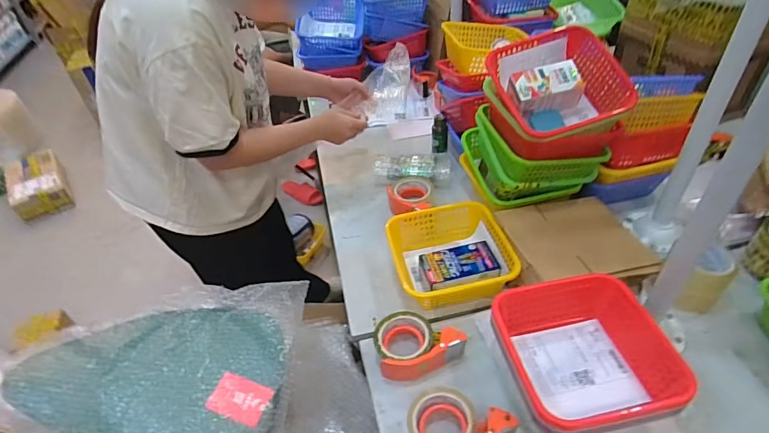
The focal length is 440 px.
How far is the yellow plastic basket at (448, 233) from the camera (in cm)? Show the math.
Edges: (394, 266), (511, 243)
Actual size ≈ 23.9 cm
Size in the image = √((511 − 394)² + (266 − 243)²) = 119 px
Depth = focal length × actual size ÷ size in the image = 440 × 23.9 ÷ 119 = 88.4 cm
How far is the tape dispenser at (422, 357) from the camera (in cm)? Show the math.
Edges: (373, 337), (467, 337)
Actual size ≈ 16.0 cm
Size in the image = 467 − 373 = 94 px
Depth = focal length × actual size ÷ size in the image = 440 × 16.0 ÷ 94 = 74.9 cm
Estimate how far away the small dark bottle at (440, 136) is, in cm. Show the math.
Edges: (439, 113), (439, 153)
Actual size ≈ 10.5 cm
Size in the image = 153 − 113 = 40 px
Depth = focal length × actual size ÷ size in the image = 440 × 10.5 ÷ 40 = 115.5 cm
